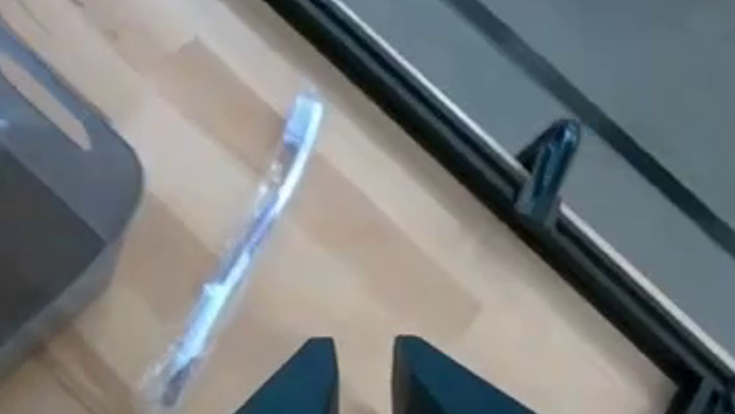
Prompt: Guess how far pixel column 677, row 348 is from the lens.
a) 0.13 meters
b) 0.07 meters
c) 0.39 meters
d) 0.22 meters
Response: c) 0.39 meters

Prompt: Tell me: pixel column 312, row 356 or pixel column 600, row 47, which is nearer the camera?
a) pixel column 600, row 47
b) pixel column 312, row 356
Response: b) pixel column 312, row 356

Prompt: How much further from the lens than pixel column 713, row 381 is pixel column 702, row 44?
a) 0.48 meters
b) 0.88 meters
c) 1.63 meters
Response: c) 1.63 meters

